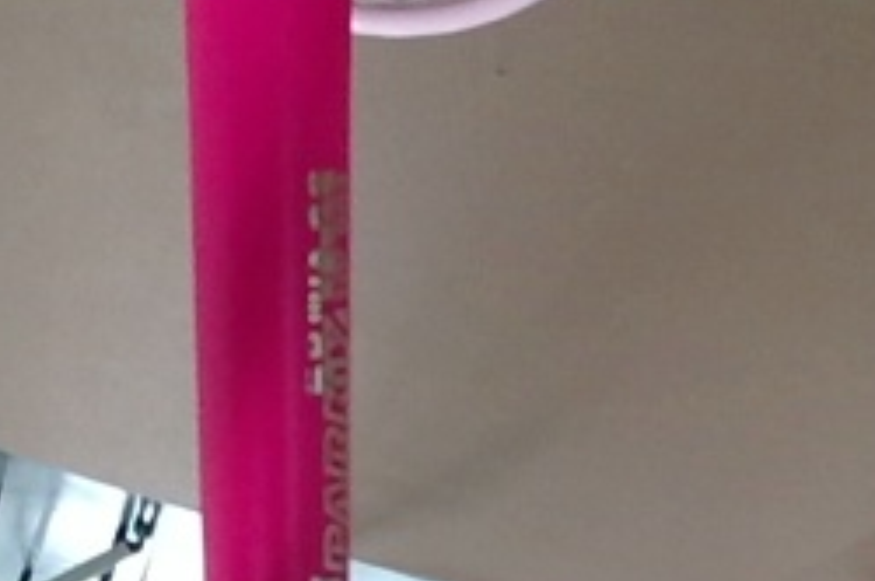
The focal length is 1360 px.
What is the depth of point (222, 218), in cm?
11.5
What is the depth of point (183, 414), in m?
0.655
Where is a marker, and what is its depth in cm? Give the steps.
Pixel: (274, 421)
Endpoints: (204, 535), (348, 535)
Size in pixels = 348 - 204 = 144 px
Real size: about 1.3 cm
Depth = focal length * real size / size in pixels = 1360 * 1.3 / 144 = 12.3 cm
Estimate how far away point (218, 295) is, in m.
0.118
